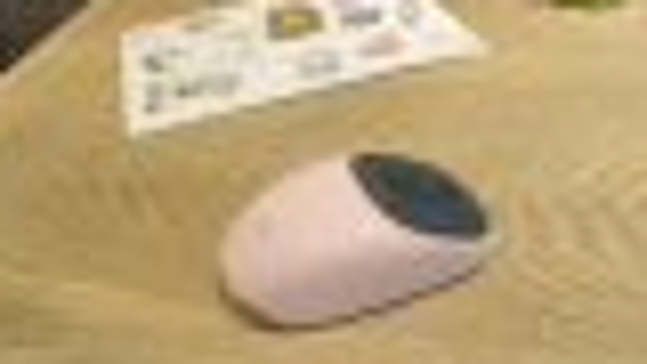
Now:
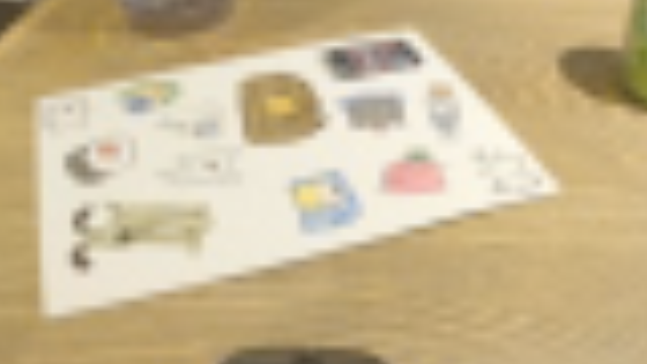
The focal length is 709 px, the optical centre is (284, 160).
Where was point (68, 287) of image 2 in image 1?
[144, 121]
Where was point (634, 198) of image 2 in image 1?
[546, 53]
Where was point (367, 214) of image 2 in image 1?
[347, 68]
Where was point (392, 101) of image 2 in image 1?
[373, 11]
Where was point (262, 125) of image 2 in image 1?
[280, 31]
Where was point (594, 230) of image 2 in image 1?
[510, 70]
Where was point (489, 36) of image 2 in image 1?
out of view
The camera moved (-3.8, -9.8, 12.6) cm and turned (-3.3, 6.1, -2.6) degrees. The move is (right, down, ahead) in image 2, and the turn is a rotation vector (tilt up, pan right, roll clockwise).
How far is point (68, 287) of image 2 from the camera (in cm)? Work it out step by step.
Match in image 1: (144, 121)
Lens distortion: too large to triangulate
Depth by eye ≈ 26.0 cm
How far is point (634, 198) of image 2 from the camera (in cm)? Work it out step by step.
Match in image 1: (546, 53)
Lens distortion: too large to triangulate
Depth by eye ≈ 28.4 cm
